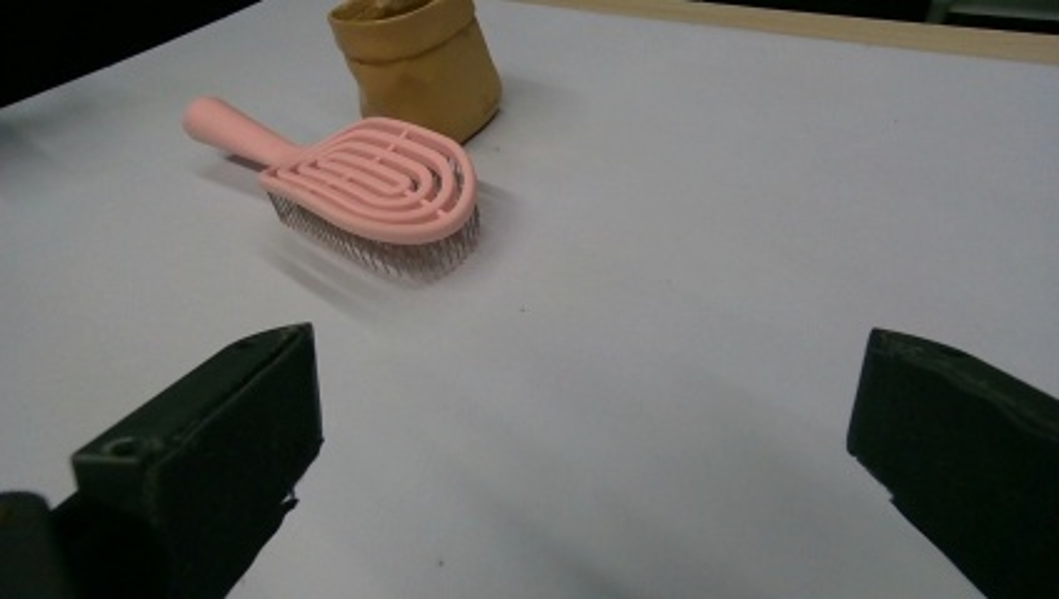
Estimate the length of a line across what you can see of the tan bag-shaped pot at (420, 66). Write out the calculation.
Real size ≈ 8.1 cm
Edge pixels: (350, 71), (495, 71)
Apparent size = 495 - 350 = 145 px
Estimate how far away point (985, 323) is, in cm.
18.6
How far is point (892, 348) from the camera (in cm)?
7.7
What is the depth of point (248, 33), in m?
0.517
